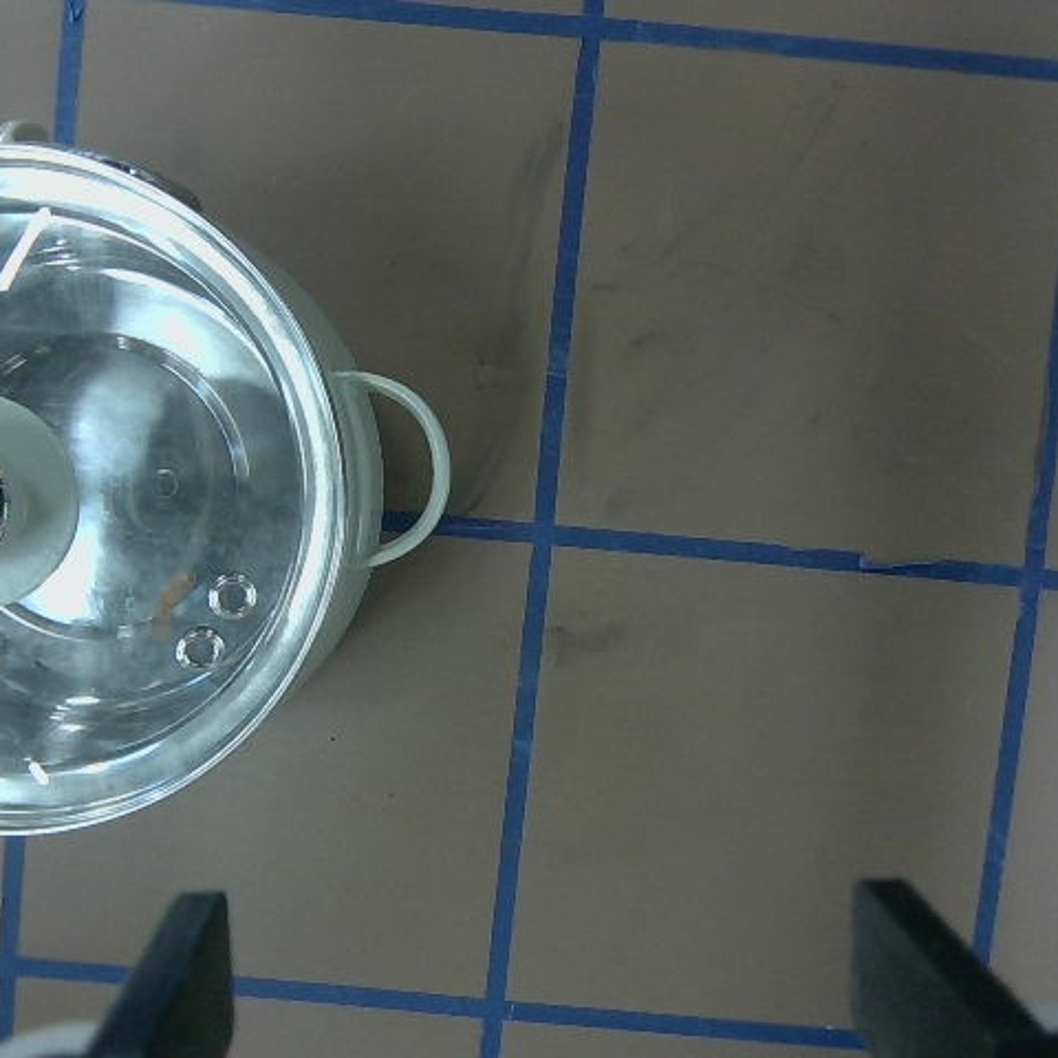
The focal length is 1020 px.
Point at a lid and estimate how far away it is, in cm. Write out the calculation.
Pixel: (47, 483)
Opposite edges: (46, 148), (46, 827)
Span in the image = 827 - 148 = 679 px
Real span ≈ 23.3 cm
Depth = focal length * real span / span in the image = 1020 * 23.3 / 679 = 35.0 cm
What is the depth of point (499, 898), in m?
0.499
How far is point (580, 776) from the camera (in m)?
0.495
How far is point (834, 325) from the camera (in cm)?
47.9
